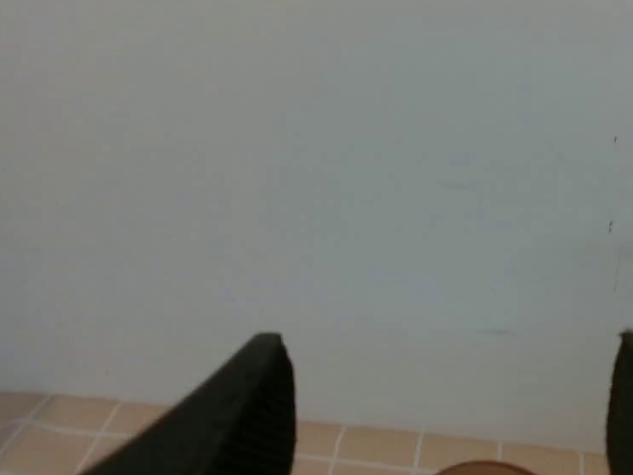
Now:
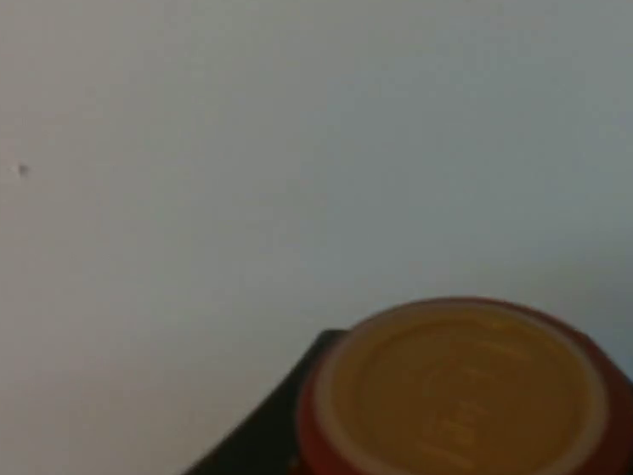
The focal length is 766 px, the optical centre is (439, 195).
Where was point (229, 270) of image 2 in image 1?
out of view
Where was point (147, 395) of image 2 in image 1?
out of view
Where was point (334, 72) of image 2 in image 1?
out of view
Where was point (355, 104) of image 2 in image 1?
out of view
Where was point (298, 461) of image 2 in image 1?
on the gripper
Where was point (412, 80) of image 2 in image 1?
out of view
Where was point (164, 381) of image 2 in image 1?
out of view
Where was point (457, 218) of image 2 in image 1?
out of view
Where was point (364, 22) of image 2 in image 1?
out of view
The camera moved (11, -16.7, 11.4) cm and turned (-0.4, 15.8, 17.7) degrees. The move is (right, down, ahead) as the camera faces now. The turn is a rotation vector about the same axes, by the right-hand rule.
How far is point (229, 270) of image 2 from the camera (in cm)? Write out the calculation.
Match in image 1: out of view, so can't triangulate
Depth by eye ≈ 22.4 cm
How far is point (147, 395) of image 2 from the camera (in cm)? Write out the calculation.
Match in image 1: out of view, so can't triangulate
Depth by eye ≈ 23.8 cm
